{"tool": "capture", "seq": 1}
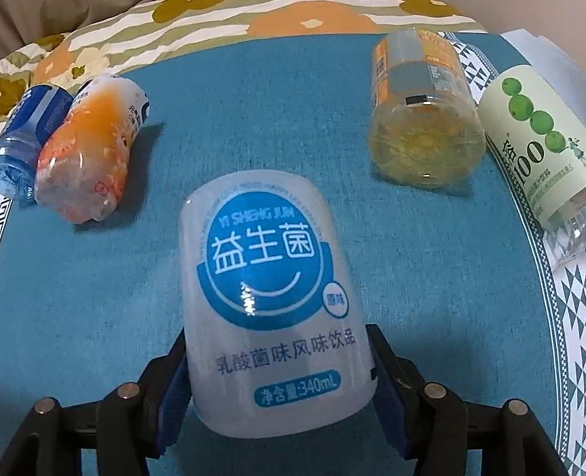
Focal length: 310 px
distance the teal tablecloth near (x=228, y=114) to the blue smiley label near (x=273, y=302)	159 millimetres
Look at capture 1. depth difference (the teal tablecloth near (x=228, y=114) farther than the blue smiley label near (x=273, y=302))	118 millimetres
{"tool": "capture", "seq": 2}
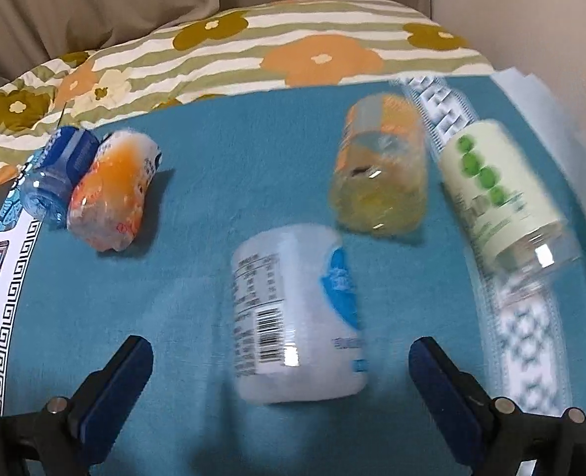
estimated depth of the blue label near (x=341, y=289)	139 millimetres
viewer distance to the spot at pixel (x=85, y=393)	62 millimetres
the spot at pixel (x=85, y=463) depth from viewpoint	47 millimetres
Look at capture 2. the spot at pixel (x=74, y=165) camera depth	218 millimetres
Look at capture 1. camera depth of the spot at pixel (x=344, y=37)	233 millimetres
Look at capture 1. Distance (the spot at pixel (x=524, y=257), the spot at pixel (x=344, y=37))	232 millimetres
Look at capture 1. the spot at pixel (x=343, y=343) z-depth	76 millimetres
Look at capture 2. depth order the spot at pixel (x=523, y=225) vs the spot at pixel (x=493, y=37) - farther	the spot at pixel (x=493, y=37)
